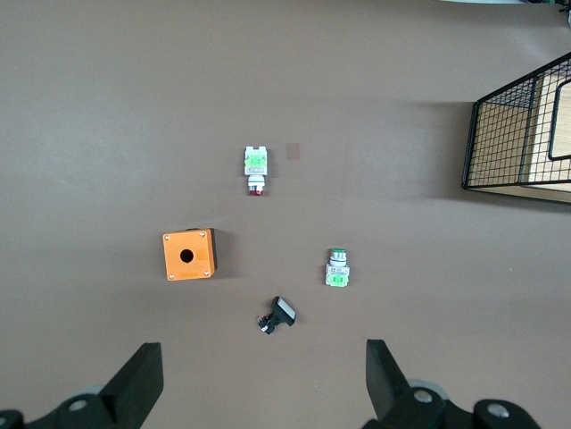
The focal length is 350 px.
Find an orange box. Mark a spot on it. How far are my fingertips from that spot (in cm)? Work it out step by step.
Where the fingertips would meet: pixel (266, 349), depth ≈ 16.4 cm
Orange box: pixel (189, 249), depth ≈ 56.4 cm
Ahead = object depth − fingertip depth = 56.4 − 16.4 = 40.0 cm
Right of the fingertips ≈ -15.1 cm
Down from the fingertips ≈ -1.1 cm
Distance = √(ahead² + right² + down²) = √(40.0² + (-15.1)² + (-1.1)²) = 42.8 cm
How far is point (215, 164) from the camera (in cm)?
61.0
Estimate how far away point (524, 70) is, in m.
0.61
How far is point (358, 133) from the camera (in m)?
0.61
